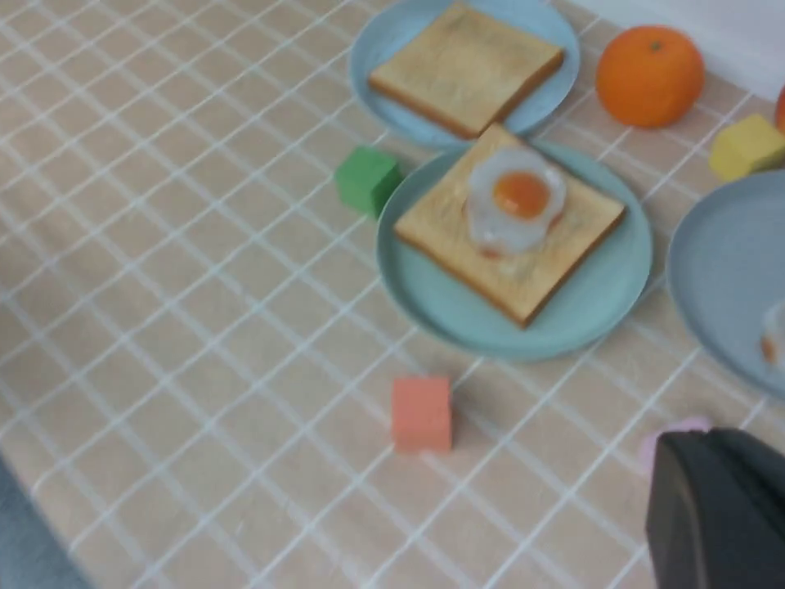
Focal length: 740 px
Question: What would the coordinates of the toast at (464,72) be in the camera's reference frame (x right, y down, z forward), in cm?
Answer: 4.4, -19.0, 59.9

